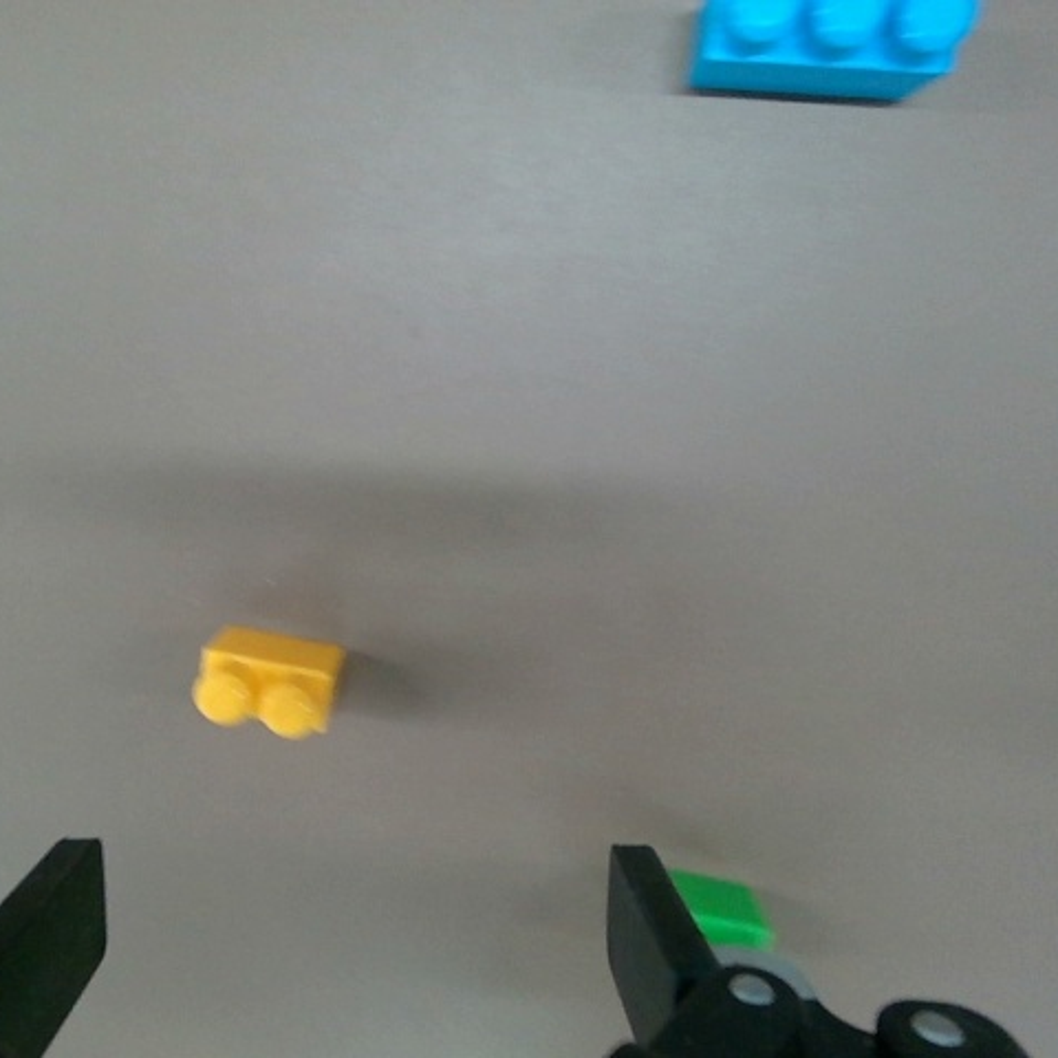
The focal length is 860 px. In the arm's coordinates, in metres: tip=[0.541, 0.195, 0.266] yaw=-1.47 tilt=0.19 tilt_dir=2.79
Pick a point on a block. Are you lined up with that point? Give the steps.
Block: pixel (836, 49)
Going straight down, the gripper lands at: (439, 522)
Error right in the picture ≈ 0.159 m
Error up in the picture ≈ 0.198 m
Picture right, in the arm's axes = (cos(yaw), sin(yaw)) = (cos(-1.47), sin(-1.47)) = (0.101, -0.995)
Picture up, in the arm's axes = (-sin(yaw), cos(yaw)) = (0.995, 0.101)
Move = error right × picture right + error up × picture up = 0.159 × (0.101, -0.995) + 0.198 × (0.995, 0.101) = (0.213, -0.138) m
Target = tip + move = (0.541, 0.195) + (0.213, -0.138) = (0.754, 0.057) m
Distance to move = √(0.213² + (-0.138)²) = 0.254 m
Lined up (within 0.02 m)? 0.254 ≥ 0.02, so no
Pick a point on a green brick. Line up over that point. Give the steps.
Green brick: pixel (728, 915)
Going straight down, the gripper lands at: (439, 522)
Error right in the picture ≈ 0.148 m
Error up in the picture ≈ -0.198 m
Picture right, in the arm's axes = (cos(yaw), sin(yaw)) = (cos(-1.47), sin(-1.47)) = (0.101, -0.995)
Picture up, in the arm's axes = (-sin(yaw), cos(yaw)) = (0.995, 0.101)
Move = error right × picture right + error up × picture up = 0.148 × (0.101, -0.995) + (-0.198) × (0.995, 0.101) = (-0.182, -0.167) m
Target = tip + move = (0.541, 0.195) + (-0.182, -0.167) = (0.359, 0.028) m
Distance to move = √((-0.182)² + (-0.167)²) = 0.247 m
Lined up to begin with (within 0.02 m)? 0.247 ≥ 0.02, so no
